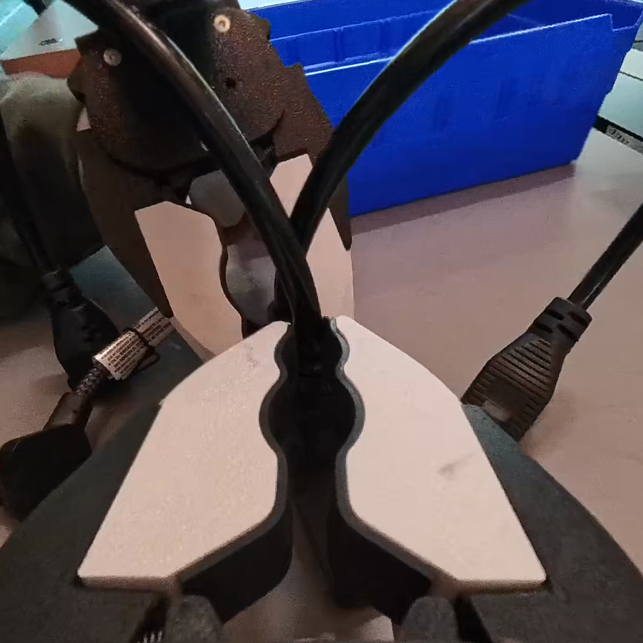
Tell me the distance between the camera and the blue bin at (477, 111). 12.8 in
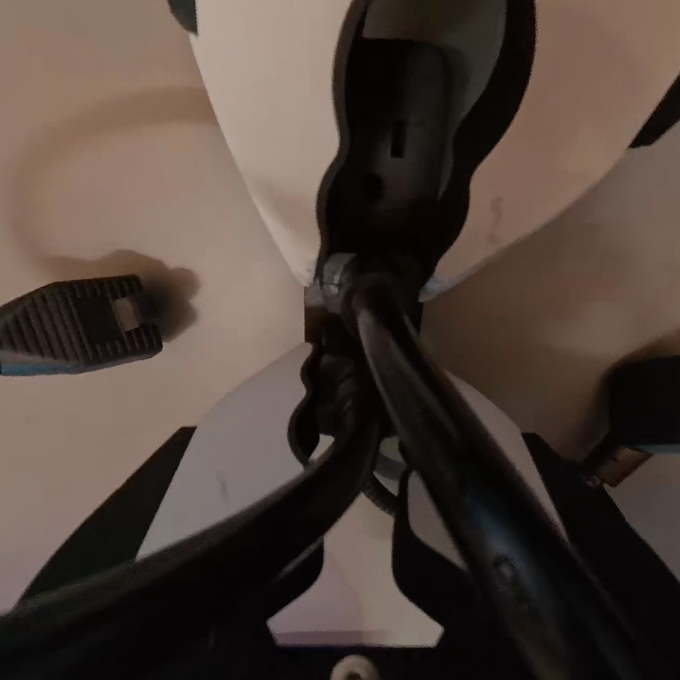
Tell me the distance between the camera and the spot at (584, 343). 6.5 in
